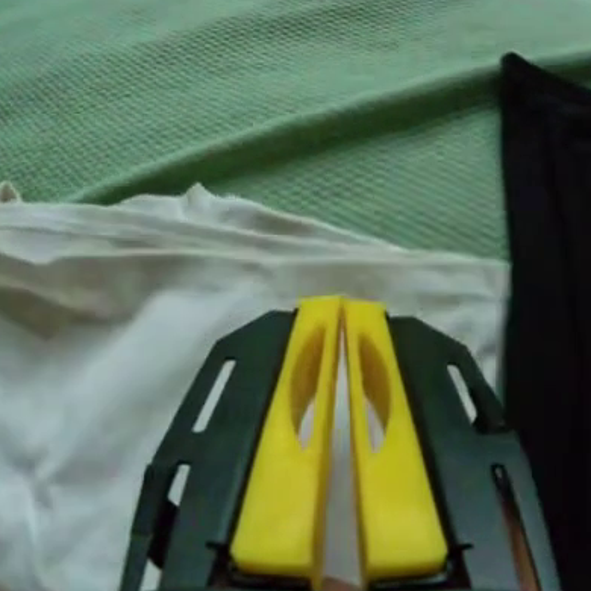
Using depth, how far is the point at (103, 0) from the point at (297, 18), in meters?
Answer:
0.270 m.
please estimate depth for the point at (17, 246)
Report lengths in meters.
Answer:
0.292 m.
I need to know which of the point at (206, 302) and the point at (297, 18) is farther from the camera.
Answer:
The point at (297, 18).
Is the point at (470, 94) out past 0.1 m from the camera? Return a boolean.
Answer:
True
